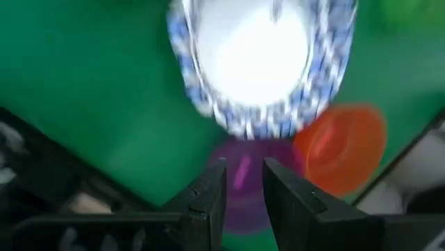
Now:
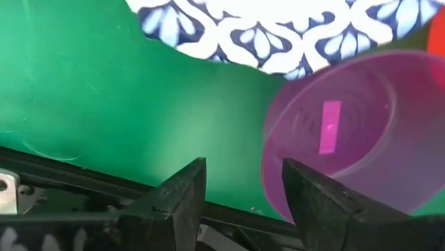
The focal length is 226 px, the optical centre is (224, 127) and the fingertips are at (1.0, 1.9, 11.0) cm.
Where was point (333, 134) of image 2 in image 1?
[242, 176]
